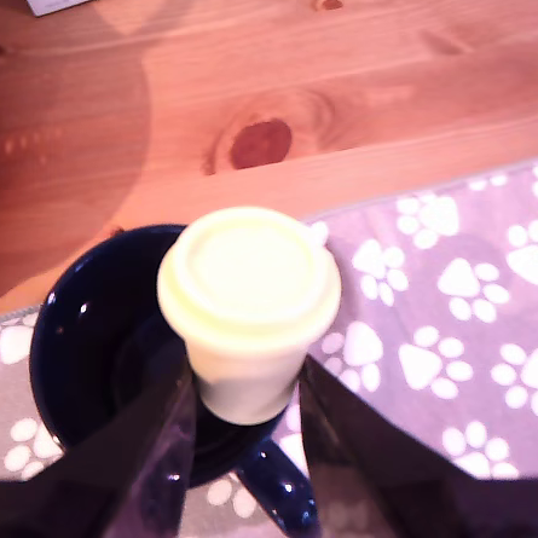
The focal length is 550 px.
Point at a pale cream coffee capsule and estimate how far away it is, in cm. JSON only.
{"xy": [249, 289], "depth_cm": 9.4}
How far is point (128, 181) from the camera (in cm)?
30.1
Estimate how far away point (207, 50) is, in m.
0.335
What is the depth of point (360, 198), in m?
0.292
